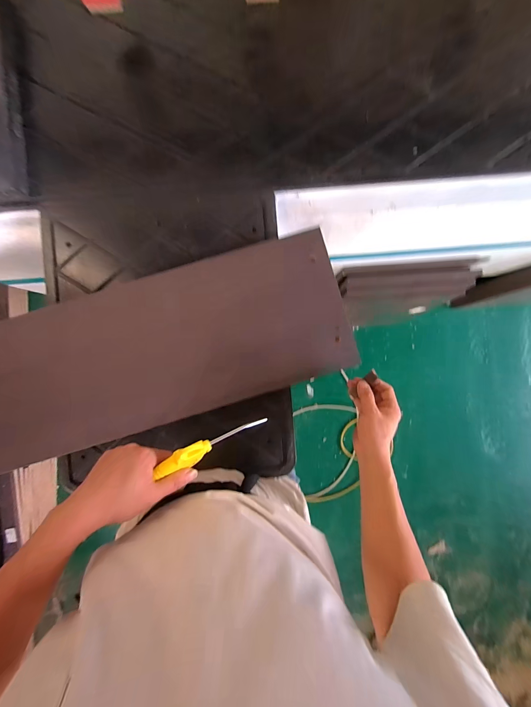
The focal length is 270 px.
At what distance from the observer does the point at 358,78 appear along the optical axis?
0.576 m

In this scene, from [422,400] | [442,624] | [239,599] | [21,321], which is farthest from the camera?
[422,400]

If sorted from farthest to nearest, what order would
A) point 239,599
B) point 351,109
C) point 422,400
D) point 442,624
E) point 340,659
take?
1. point 422,400
2. point 351,109
3. point 442,624
4. point 239,599
5. point 340,659

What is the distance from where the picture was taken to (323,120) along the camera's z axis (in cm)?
58.0

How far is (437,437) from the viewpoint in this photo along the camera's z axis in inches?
58.40

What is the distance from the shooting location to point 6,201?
574 mm

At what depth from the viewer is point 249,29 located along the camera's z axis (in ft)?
1.906

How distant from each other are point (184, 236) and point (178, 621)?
60.3 centimetres

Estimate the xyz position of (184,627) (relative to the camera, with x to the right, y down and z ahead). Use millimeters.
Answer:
(-67, 225, 225)

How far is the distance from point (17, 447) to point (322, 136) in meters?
1.023

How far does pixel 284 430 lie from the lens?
1.926 ft

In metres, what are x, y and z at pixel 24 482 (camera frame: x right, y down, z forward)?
(-1.098, 0.587, 1.250)

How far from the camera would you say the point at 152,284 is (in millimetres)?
562

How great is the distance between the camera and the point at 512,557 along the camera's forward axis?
1.550 m

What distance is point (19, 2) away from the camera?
55.4 centimetres

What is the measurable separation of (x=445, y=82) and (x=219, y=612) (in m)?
0.983

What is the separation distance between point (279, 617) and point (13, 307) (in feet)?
5.770

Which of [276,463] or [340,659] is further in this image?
[276,463]

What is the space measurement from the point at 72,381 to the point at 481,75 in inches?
49.92

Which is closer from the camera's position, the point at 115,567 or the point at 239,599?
the point at 239,599

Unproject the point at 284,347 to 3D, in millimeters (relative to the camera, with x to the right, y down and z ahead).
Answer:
(46, -14, 646)

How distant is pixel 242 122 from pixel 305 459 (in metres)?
1.409

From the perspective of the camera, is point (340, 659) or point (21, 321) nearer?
point (340, 659)
